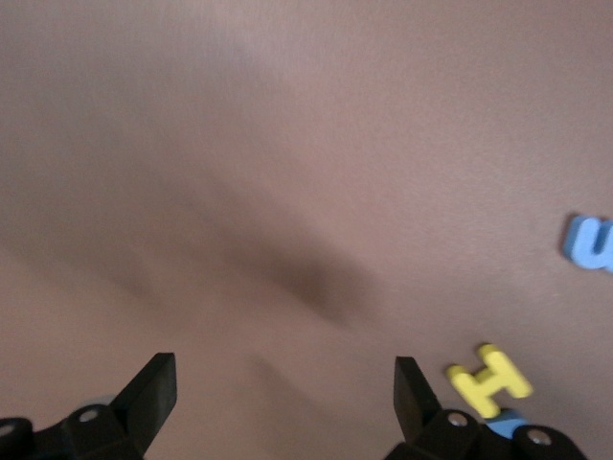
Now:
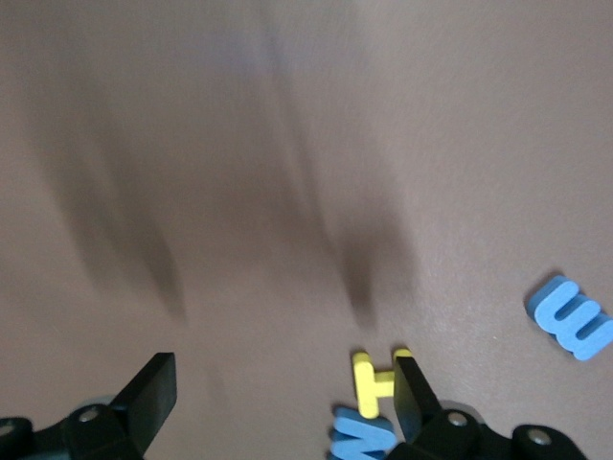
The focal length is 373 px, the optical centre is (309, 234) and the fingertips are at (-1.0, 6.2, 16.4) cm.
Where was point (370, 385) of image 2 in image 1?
[475, 389]
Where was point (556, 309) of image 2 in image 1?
[590, 245]
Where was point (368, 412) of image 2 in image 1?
[486, 413]
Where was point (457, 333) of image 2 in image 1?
[521, 307]
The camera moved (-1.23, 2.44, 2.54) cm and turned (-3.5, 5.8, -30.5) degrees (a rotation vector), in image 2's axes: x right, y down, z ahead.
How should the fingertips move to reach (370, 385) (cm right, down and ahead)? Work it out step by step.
In image 1: (475, 389)
Lens distortion: small
Without the rotation = (475, 389) rotated by (3.5, -5.8, 30.5) degrees = (341, 409)
Parallax in x = 341 - 370 = -29 px
Pixels from centre = 341 - 309 = 32 px
Depth = (focal length * move right - pixels from centre * move ahead) / parallax = (373 * (-1.23) - 32 * 2.54) / (-29) = (-458.79 - 81.28) / (-29) = -540.07 / (-29) = 18.6 cm
Right of the camera = (x - centre x) * depth / focal length = (370 - 309) * 18.6 / 373 = 3.0 cm
Down from the camera = (y - centre y) * depth / focal length = (385 - 234) * 18.6 / 373 = 7.5 cm
From the fingertips = (right, down, depth) - fingertips = (3.0, 7.5, 18.6) - (-1.0, 6.2, 16.4) = (4.0, 1.3, 2.2) cm
Between the fingers? no
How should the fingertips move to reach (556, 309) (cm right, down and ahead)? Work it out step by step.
In image 1: (590, 245)
Lens distortion: small
Without the rotation = (590, 245) rotated by (3.5, -5.8, 30.5) degrees = (499, 345)
Parallax in x = 499 - 556 = -57 px
Pixels from centre = 499 - 309 = 190 px
Depth = (focal length * move right - pixels from centre * move ahead) / parallax = (373 * (-1.23) - 190 * 2.54) / (-57) = (-458.79 - 482.6) / (-57) = -941.39 / (-57) = 16.5 cm
Right of the camera = (x - centre x) * depth / focal length = (556 - 309) * 16.5 / 373 = 10.9 cm
Down from the camera = (y - centre y) * depth / focal length = (309 - 234) * 16.5 / 373 = 3.3 cm
From the fingertips = (right, down, depth) - fingertips = (10.9, 3.3, 16.5) - (-1.0, 6.2, 16.4) = (11.9, -2.9, 0.1) cm
Between the fingers? no
